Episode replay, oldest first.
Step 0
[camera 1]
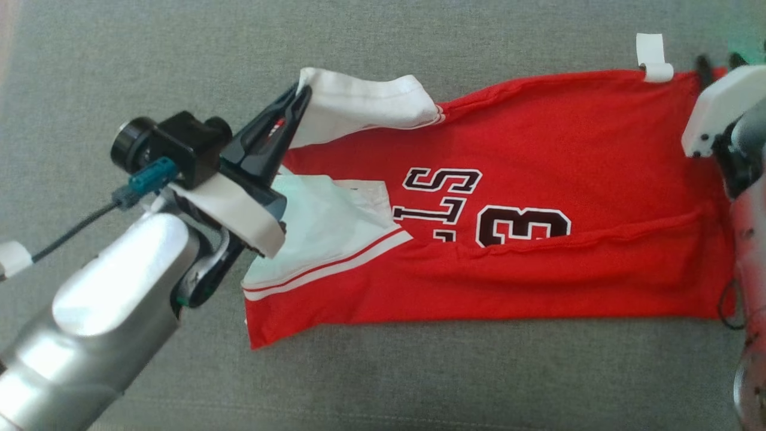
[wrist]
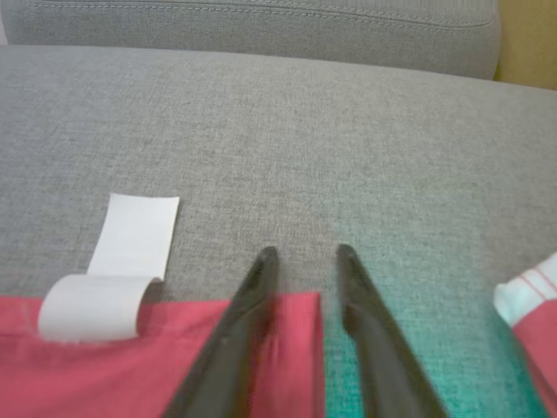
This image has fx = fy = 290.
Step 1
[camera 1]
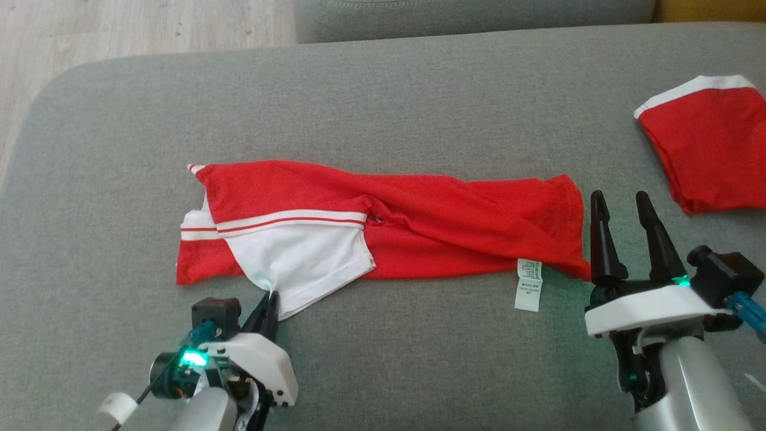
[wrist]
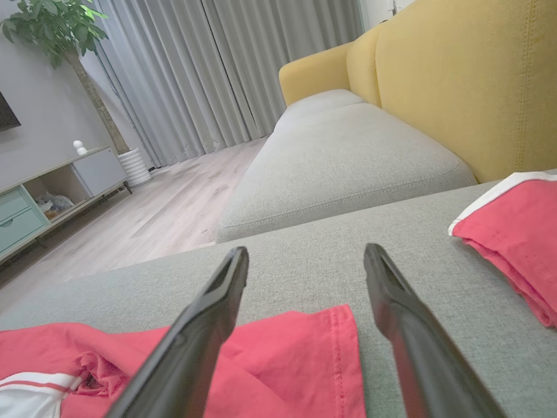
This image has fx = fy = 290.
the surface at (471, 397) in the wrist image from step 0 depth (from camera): 0.076m
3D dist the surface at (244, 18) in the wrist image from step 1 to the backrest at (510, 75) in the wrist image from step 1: 3.469m
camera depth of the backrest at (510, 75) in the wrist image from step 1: 0.417m
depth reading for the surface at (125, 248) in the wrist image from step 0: 0.102m
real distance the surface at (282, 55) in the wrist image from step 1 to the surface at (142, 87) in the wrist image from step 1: 1.722m
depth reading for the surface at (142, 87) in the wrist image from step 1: 3.662m
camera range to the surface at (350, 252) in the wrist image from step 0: 0.083m
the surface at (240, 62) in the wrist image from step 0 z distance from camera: 0.172m
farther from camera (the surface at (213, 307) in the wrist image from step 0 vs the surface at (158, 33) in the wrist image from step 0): the surface at (158, 33) in the wrist image from step 0
